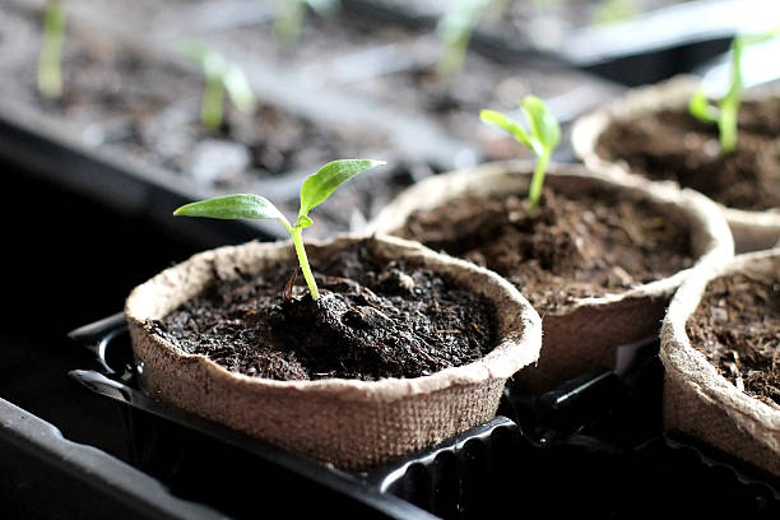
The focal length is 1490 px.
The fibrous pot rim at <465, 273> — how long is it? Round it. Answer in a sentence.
In the real world, the longest dimension of the fibrous pot rim at <465, 273> is about 8cm.
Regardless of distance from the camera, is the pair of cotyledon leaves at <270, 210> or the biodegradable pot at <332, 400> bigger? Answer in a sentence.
Comparing the pair of cotyledon leaves at <270, 210> with the biodegradable pot at <332, 400> by longest dimension, the larger is the biodegradable pot.
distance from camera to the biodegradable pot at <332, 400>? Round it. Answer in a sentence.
The range from the camera to the biodegradable pot at <332, 400> is 26cm.
